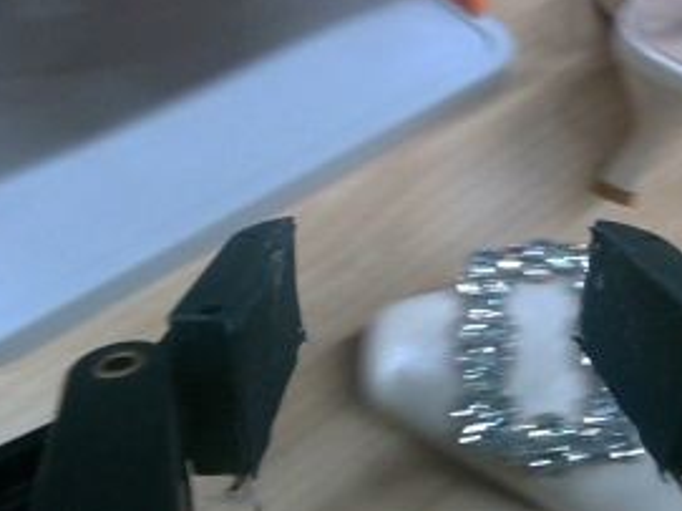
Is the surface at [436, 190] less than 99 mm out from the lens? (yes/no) no
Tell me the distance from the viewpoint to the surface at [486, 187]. Looks like 202 mm.
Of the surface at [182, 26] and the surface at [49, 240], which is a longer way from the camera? The more distant is the surface at [182, 26].
